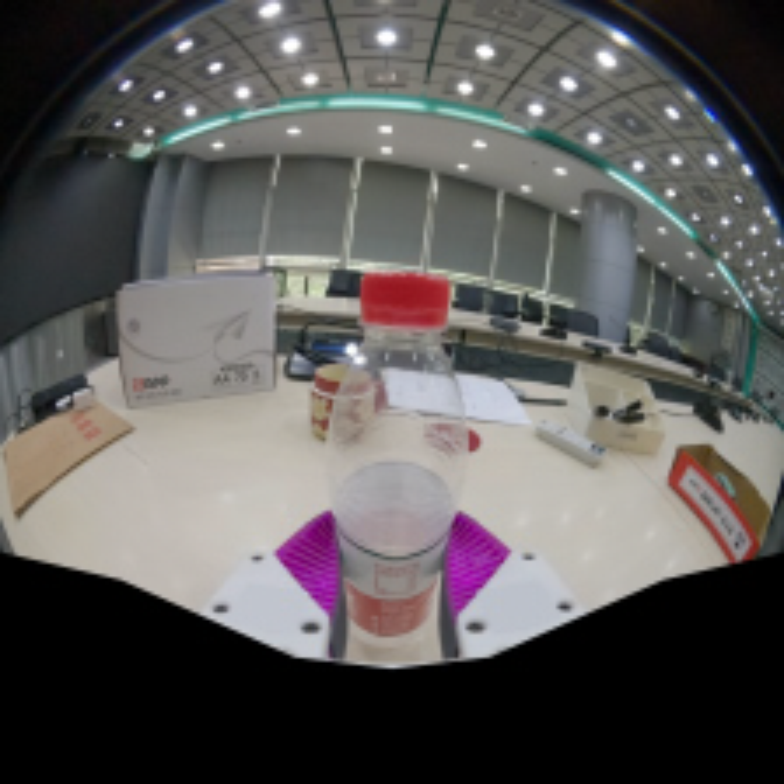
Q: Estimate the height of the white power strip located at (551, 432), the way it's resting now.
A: Approximately 2.5 cm.
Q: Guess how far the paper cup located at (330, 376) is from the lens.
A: Approximately 40.7 cm.
